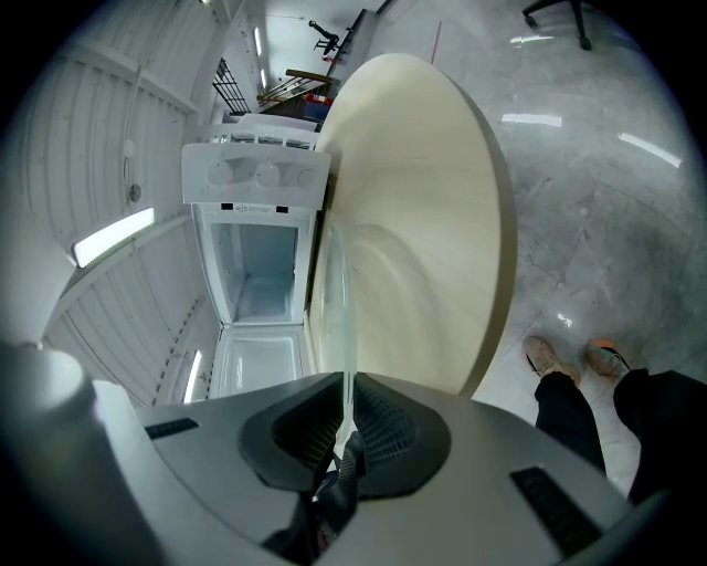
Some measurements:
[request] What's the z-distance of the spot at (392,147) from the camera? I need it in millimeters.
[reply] About 121 mm.
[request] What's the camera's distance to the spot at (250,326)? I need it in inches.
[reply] About 16.6 in.
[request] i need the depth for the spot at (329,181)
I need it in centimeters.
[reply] About 29.6 cm.
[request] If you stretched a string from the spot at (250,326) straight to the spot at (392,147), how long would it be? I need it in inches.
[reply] About 19.5 in.
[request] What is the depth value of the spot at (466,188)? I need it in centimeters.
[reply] About 6.9 cm.
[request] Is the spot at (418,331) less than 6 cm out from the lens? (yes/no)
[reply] No.
